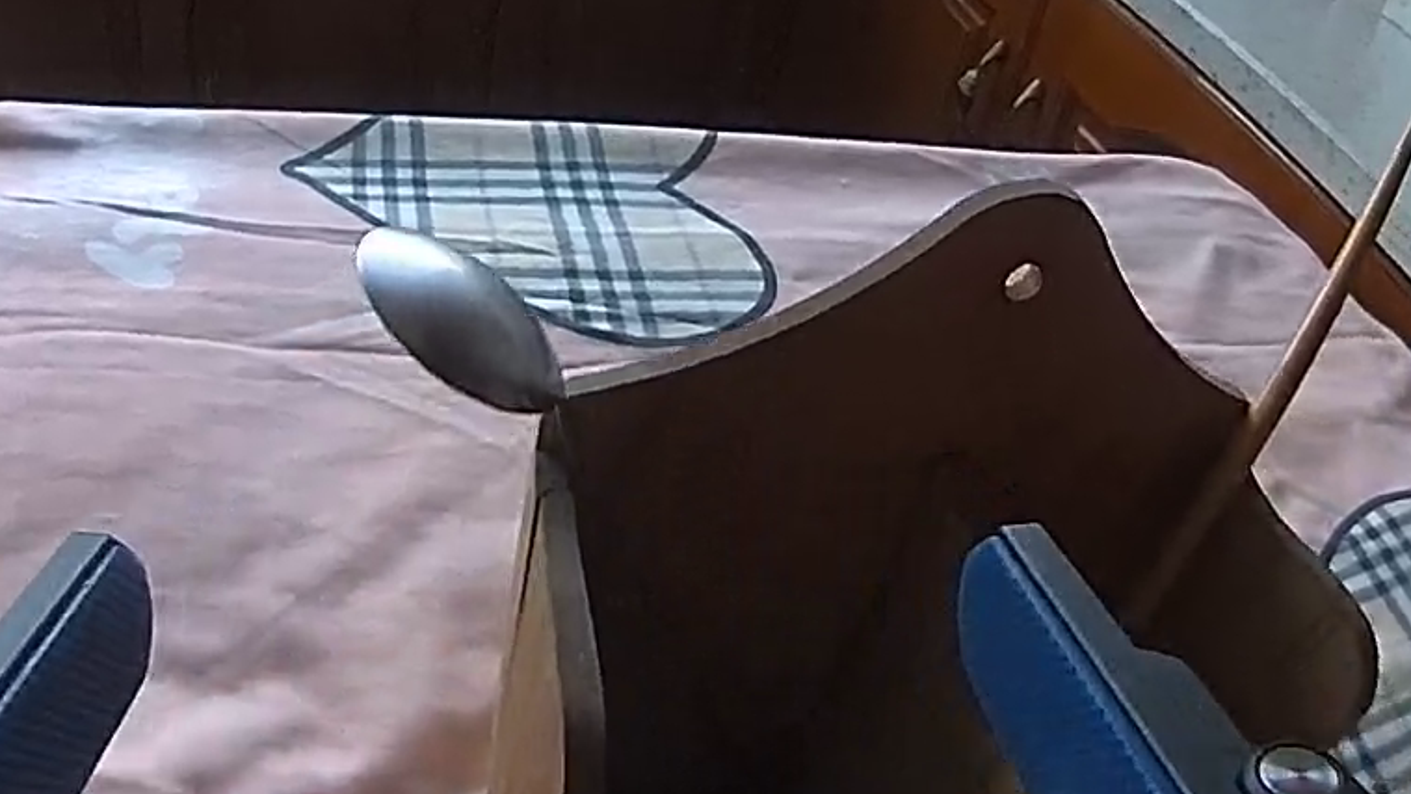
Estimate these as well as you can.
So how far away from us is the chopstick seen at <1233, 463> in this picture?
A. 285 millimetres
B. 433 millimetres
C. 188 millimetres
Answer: C
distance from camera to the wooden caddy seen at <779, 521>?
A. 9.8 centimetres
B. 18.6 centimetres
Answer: B
